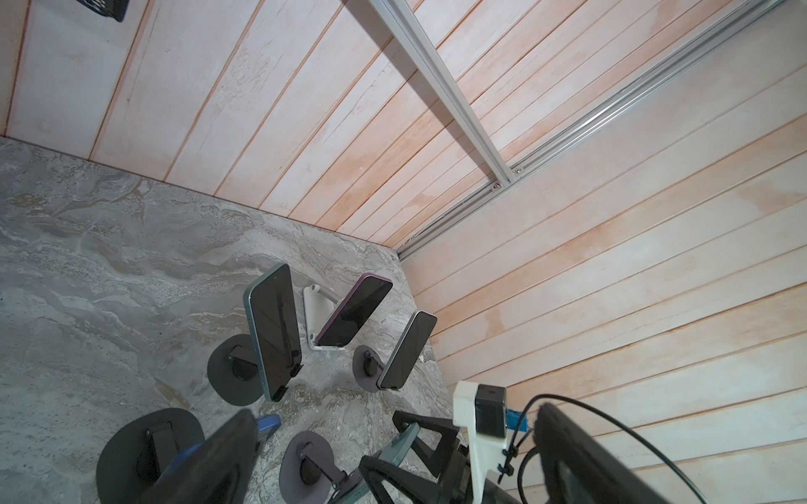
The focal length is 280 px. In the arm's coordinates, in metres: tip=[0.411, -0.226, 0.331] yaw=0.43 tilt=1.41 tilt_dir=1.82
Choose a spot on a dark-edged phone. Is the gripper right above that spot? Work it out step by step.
Dark-edged phone: pixel (365, 296)
Spot straight below the gripper: below the picture
Offset right in the picture ≈ 0.144 m
Offset up in the picture ≈ 0.274 m
Picture right, in the arm's axes = (cos(yaw), sin(yaw)) = (cos(0.43), sin(0.43)) = (0.909, 0.417)
Picture up, in the arm's axes = (-sin(yaw), cos(yaw)) = (-0.417, 0.909)
Move = offset right · picture right + offset up · picture up = 0.144 · (0.909, 0.417) + 0.274 · (-0.417, 0.909) = (0.017, 0.309) m
New position = tip + move = (0.411, -0.226) + (0.017, 0.309) = (0.428, 0.083) m
Length of the move = √(0.017² + 0.309²) = 0.309 m
Lined up (within 0.02 m)? 0.309 ≥ 0.02, so no
